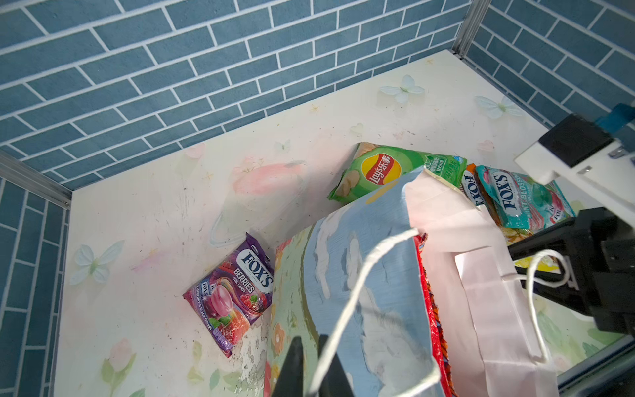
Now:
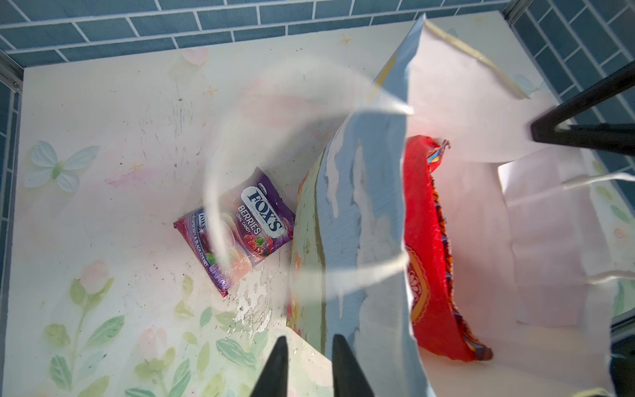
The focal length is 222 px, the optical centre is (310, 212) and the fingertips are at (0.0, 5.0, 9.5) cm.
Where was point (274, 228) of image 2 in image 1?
[266, 284]
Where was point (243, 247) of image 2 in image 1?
[240, 307]
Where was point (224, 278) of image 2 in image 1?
[226, 339]
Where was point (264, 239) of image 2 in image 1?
[257, 296]
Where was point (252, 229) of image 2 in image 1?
[246, 288]
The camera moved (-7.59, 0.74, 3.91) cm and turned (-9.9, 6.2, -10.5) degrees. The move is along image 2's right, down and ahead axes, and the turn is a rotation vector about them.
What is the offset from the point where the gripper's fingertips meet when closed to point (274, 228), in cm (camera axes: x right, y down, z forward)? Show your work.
Same point in image 1: (266, 284)
Lens distortion: small
With the camera's turn undone = (266, 284) rotated by (9.9, -6.2, 10.5) degrees = (234, 234)
Parallax in x = 234 - 274 = -40 px
Pixels from centre = 234 - 310 = -76 px
Depth = (focal length · move right - pixels from centre · move ahead) / parallax = (222 · (-7.59) - (-76) · 3.91) / (-40) = (-1684.98 - (-297.16)) / (-40) = -1387.82 / (-40) = 34.7 cm
Right of the camera = (x - centre x) · depth / focal length = (274 - 310) · 34.7 / 222 = -5.6 cm
Down from the camera = (y - centre y) · depth / focal length = (228 - 212) · 34.7 / 222 = 2.5 cm
Offset = (right, down, depth) - fingertips = (-5.6, 2.5, 34.7) - (0.0, 5.0, 9.5) = (-5.6, -2.5, 25.2) cm
If I closed now, would that point be between the fingertips? no
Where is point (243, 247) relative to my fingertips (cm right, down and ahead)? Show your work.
Same point in image 1: (240, 307)
Lens distortion: small
With the camera's turn undone = (240, 307) rotated by (9.9, -6.2, 10.5) degrees = (204, 252)
Parallax in x = 204 - 243 = -39 px
Pixels from centre = 204 - 310 = -106 px
Depth = (focal length · move right - pixels from centre · move ahead) / parallax = (222 · (-7.59) - (-106) · 3.91) / (-39) = (-1684.98 - (-414.46)) / (-39) = -1270.52 / (-39) = 32.6 cm
Right of the camera ≈ -9.8 cm
Down from the camera ≈ 4.7 cm
Offset = (right, down, depth) - fingertips = (-9.8, 4.7, 32.6) - (0.0, 5.0, 9.5) = (-9.8, -0.3, 23.1) cm
If I closed now, would that point be between the fingertips? no
